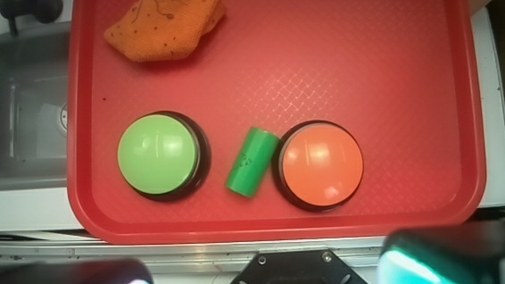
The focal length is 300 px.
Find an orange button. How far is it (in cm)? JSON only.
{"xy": [321, 164], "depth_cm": 25.6}
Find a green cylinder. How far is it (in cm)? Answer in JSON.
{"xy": [251, 161], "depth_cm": 26.1}
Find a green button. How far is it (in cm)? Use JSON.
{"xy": [158, 154], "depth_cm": 25.3}
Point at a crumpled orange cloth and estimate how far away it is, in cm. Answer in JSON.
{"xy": [165, 14], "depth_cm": 25.9}
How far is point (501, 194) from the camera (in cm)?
29.3
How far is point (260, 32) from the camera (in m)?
0.296
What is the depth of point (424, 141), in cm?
29.5
